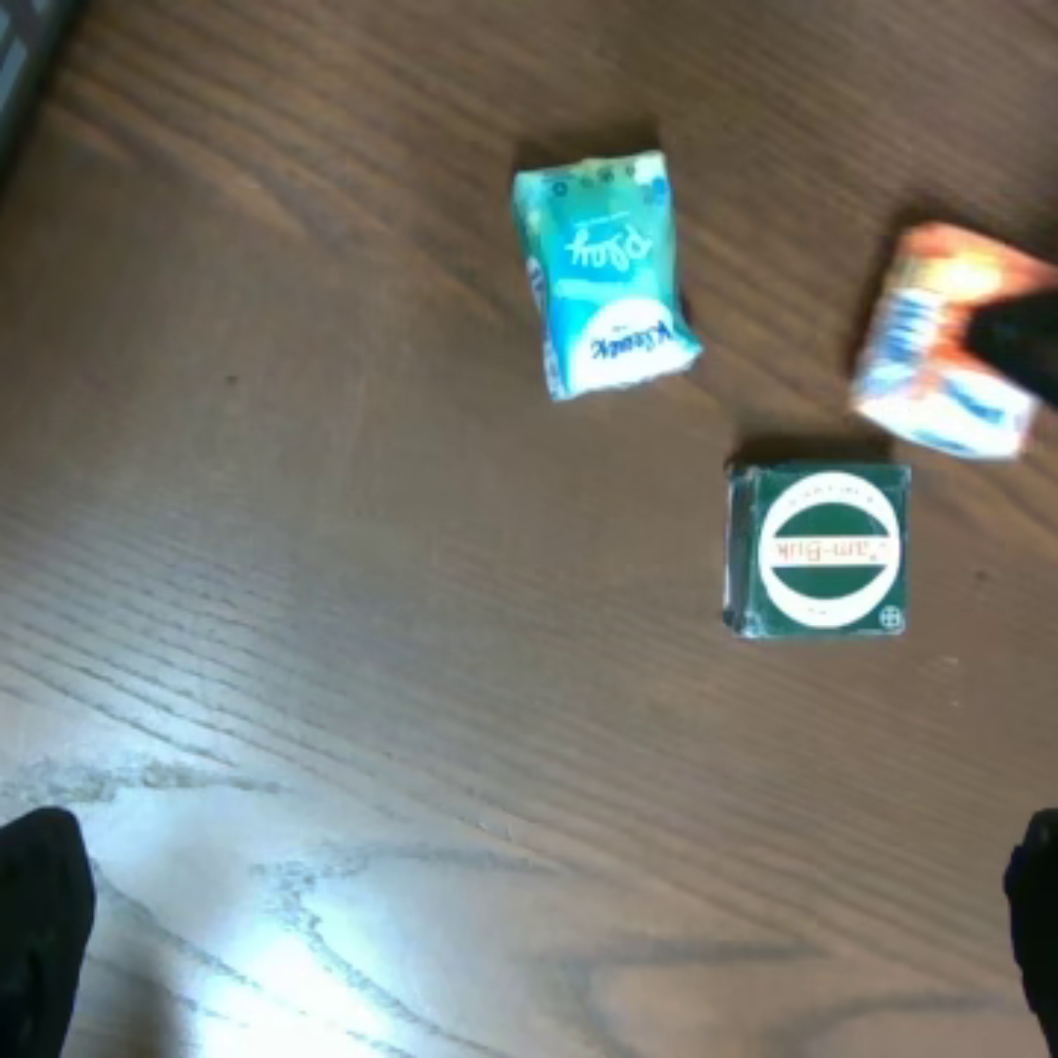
The dark-green box seen at (818, 512): how wide? In centimeters, please. Number only.
Answer: 6.6
How far from the camera would you say the dark-green box seen at (818, 512) is? In centimeters, please. Number only.
Answer: 34.1
